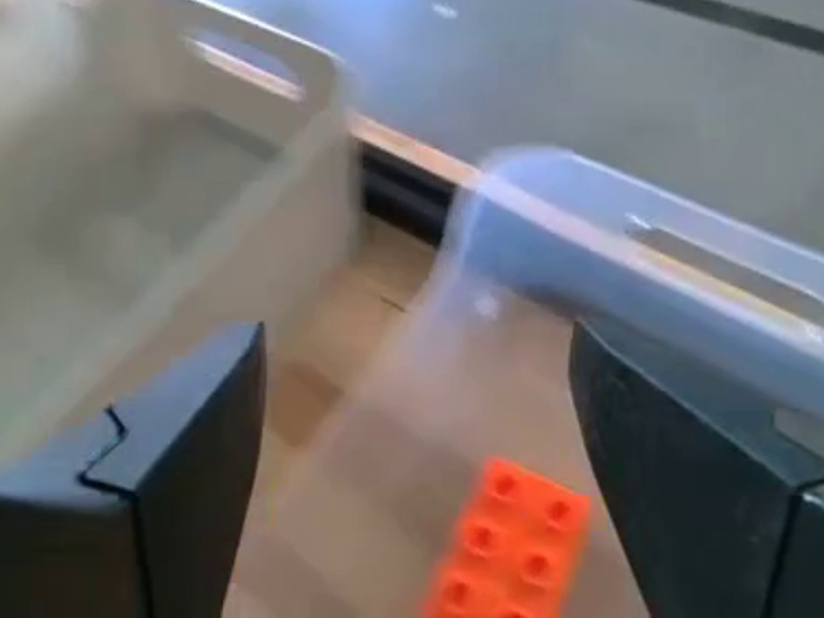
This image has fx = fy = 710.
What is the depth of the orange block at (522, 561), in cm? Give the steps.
Physical span ~ 3.2 cm
Edge pixels: (455, 534), (570, 580)
Apparent span = sqrt((570 - 455)**2 + (580 - 534)**2) = 124 px
Distance = focal length * physical span / apparent span = 710 * 3.2 / 124 = 18.3 cm
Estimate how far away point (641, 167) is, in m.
1.367
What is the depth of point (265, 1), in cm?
187.2
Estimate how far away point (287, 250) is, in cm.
23.9
